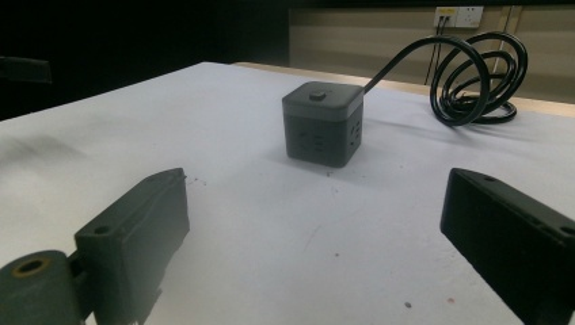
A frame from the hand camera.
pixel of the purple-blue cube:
no purple-blue cube in view
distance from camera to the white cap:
can't see any white cap
